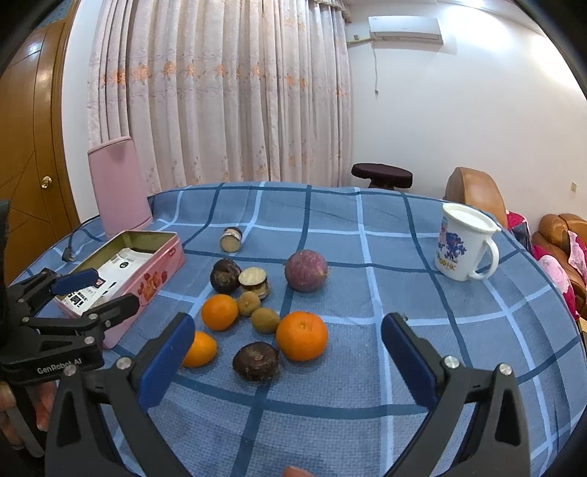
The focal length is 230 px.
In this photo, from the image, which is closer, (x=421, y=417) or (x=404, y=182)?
(x=421, y=417)

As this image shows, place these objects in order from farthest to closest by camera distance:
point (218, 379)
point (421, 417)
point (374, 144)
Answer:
point (374, 144)
point (218, 379)
point (421, 417)

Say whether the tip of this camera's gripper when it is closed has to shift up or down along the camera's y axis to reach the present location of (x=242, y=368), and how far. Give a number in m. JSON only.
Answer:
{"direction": "down", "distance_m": 0.057}

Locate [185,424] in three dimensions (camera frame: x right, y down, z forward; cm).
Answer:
(-8.1, 13.9, 12.6)

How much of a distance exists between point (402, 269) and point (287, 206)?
25.5 centimetres

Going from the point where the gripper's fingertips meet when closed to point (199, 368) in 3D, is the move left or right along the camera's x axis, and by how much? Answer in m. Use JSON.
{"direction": "left", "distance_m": 0.082}

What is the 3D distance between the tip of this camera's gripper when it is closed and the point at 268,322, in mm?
89

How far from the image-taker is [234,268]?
266 millimetres

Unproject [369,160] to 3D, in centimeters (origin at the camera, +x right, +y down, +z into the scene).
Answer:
(95.8, -105.5, 231.9)

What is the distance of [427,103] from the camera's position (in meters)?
1.639

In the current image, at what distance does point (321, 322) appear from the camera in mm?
190

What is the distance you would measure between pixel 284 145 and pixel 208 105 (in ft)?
2.283

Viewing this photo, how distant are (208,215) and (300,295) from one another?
30.7cm

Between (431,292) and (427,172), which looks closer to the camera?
(431,292)

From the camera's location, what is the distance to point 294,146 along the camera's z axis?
170.6cm

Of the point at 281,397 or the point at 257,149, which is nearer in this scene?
the point at 281,397

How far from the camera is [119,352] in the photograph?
0.588 ft

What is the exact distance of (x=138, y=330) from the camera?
210 mm

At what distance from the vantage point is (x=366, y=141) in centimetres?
223.3

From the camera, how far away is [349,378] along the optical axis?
0.553 feet

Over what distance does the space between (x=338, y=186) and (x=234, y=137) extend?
144.6cm

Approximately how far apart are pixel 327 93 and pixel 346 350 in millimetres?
2292

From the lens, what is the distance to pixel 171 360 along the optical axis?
0.078 m

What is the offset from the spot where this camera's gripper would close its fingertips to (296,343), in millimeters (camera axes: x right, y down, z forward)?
(7, 40, 46)

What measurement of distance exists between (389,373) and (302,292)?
140mm

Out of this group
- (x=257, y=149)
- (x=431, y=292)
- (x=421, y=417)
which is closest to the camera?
(x=421, y=417)

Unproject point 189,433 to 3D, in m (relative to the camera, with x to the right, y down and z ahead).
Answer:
(-0.076, 0.143, 0.120)
